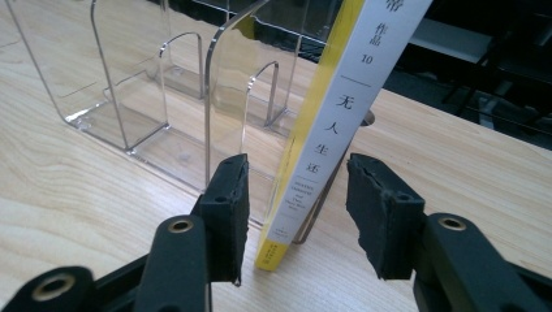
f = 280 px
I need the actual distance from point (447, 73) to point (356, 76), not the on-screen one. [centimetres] The distance from point (447, 73) to point (356, 76) is 203.5 centimeters.
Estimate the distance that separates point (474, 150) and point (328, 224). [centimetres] Point (328, 224) lies at a distance from point (474, 150) of about 21.0 centimeters.
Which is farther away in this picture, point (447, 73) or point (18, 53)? Between point (18, 53) and point (447, 73), the one that lies farther from the camera is point (447, 73).
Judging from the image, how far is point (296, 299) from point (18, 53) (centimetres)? Point (296, 299) and point (18, 53) are 39.6 centimeters apart.
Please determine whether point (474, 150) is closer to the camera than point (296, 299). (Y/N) N
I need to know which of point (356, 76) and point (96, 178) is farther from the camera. When point (356, 76) and point (96, 178) are compared by camera distance, the farther is point (96, 178).
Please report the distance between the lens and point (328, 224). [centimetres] Point (328, 224) is at a depth of 21.6 centimeters.
